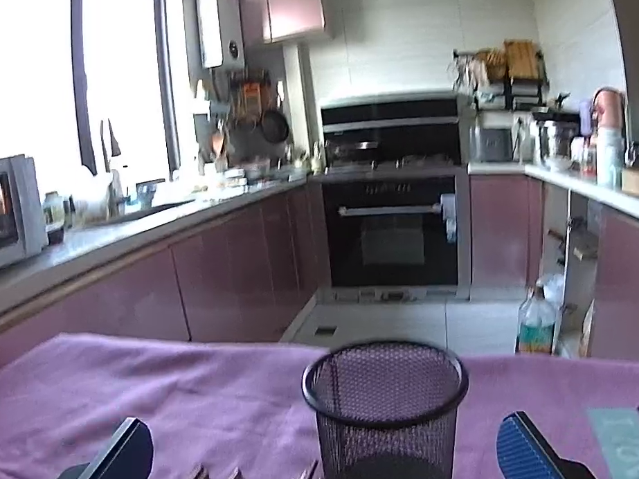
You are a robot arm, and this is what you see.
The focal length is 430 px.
Prompt: Which horizontal direction does the bottle at (536, 324) take toward the oven at (392, 232) in this image, right or left?
Response: left

Prompt: is the oven at (392, 232) closer to the camera than the bottle at (536, 324) or farther? one word please
Response: farther

Prompt: With fingers that open to 100 centimeters, is the oven at (392, 232) too wide for the gripper to close around it? Write 1 for yes and 0 for no.
Response: 0

Prompt: The bottle at (536, 324) is the goal: which vertical direction on screen gets the oven at (392, 232) there?
Response: down

